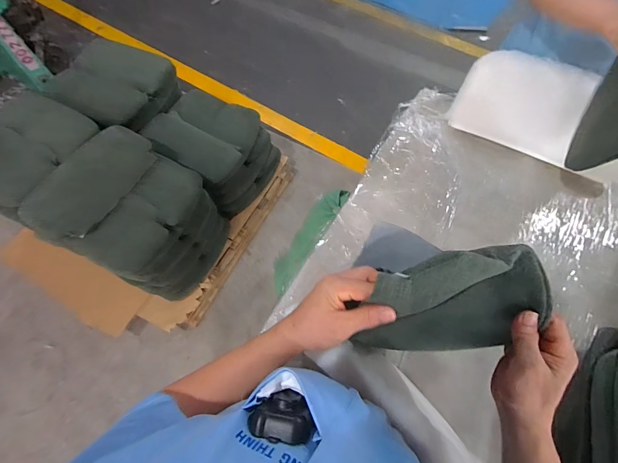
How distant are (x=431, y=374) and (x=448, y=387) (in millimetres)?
40

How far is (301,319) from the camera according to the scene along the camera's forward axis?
14.39 inches

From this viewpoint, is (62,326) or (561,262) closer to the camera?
(561,262)

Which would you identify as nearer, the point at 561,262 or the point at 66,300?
the point at 561,262

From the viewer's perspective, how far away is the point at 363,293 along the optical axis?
0.37 m

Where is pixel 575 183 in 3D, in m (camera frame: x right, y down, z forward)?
(0.750, -0.136, 0.880)

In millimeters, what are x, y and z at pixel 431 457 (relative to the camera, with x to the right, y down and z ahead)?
(172, 319, 442)

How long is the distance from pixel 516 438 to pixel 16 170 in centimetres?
162.5

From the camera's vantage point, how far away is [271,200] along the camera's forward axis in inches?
67.80

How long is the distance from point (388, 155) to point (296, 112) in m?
1.34

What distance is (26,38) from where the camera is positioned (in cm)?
188.9

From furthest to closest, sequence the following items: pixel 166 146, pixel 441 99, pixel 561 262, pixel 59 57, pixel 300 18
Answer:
pixel 300 18
pixel 59 57
pixel 166 146
pixel 441 99
pixel 561 262

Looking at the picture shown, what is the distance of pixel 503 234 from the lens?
821mm

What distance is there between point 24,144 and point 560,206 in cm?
180.2

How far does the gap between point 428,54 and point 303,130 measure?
0.89m

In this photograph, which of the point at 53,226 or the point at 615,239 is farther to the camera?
the point at 53,226

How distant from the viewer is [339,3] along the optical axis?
228.9cm

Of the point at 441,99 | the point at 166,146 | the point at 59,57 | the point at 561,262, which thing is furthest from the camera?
the point at 59,57

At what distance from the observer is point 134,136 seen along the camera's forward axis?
46.01 inches

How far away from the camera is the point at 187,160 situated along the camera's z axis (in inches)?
51.69

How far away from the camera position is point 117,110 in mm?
1294

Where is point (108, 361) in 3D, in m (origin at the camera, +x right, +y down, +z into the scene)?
(-0.871, 0.565, 1.360)

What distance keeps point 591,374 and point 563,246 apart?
331 mm
